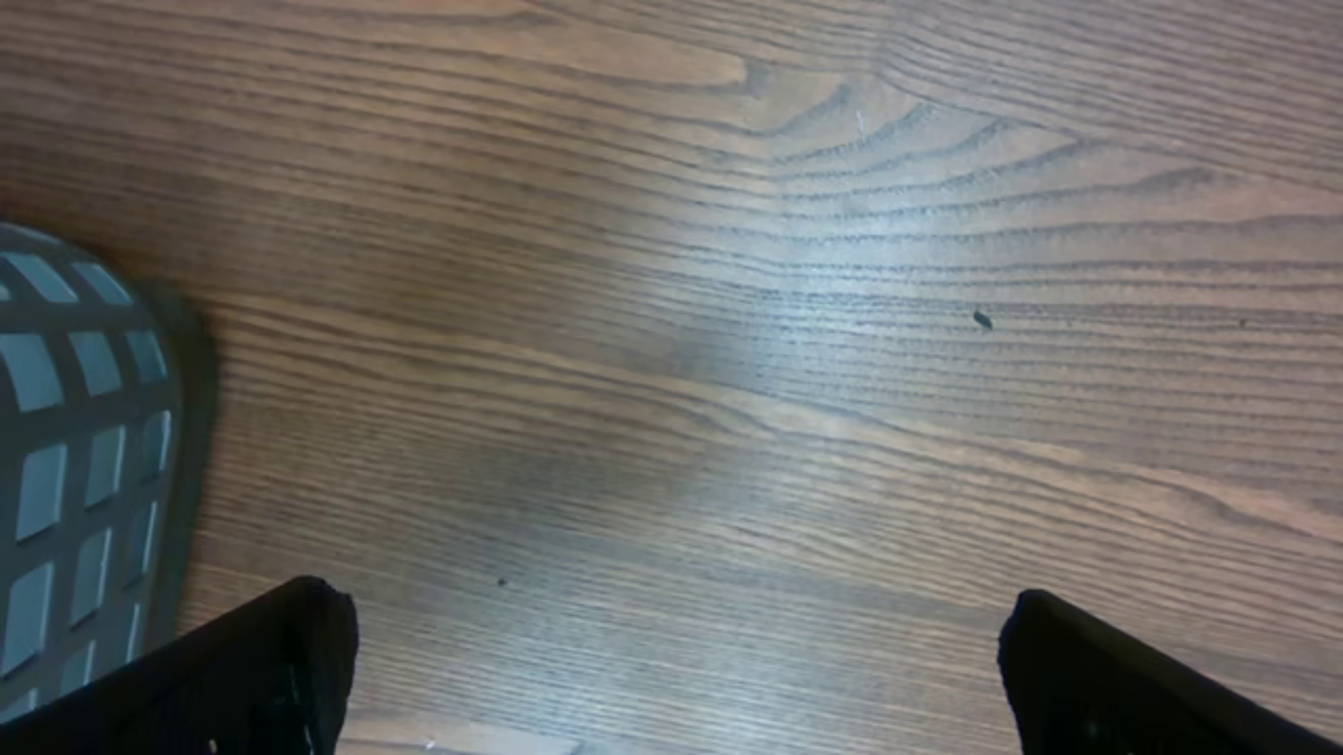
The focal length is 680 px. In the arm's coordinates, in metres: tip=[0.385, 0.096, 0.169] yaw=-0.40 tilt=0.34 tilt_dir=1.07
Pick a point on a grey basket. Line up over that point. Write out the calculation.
Grey basket: pixel (95, 395)
Spot straight below the gripper: (656, 411)
Error right in the picture ≈ -0.152 m
Error up in the picture ≈ 0.017 m
Picture right, in the arm's axes = (cos(yaw), sin(yaw)) = (cos(-0.40), sin(-0.40)) = (0.921, -0.389)
Picture up, in the arm's axes = (-sin(yaw), cos(yaw)) = (0.389, 0.921)
Move = error right * picture right + error up * picture up = -0.152 * (0.921, -0.389) + 0.017 * (0.389, 0.921) = (-0.133, 0.075) m
New position = tip + move = (0.385, 0.096) + (-0.133, 0.075) = (0.252, 0.171) m
Length of the move = sqrt((-0.133)^2 + 0.075^2) = 0.153 m
Already lined up (within 0.02 m)? 0.153 >= 0.02, so no
